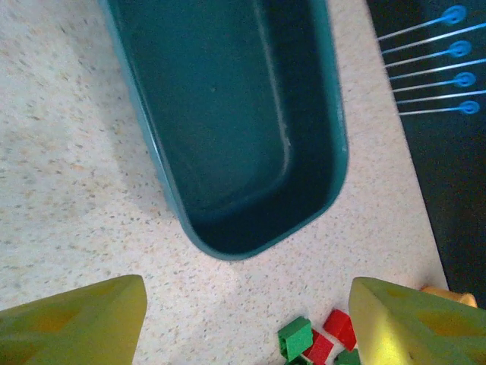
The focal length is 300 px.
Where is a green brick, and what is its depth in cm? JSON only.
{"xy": [295, 337], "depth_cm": 33.0}
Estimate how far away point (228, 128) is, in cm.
26.5
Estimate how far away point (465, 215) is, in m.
0.454
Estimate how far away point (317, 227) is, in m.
0.350
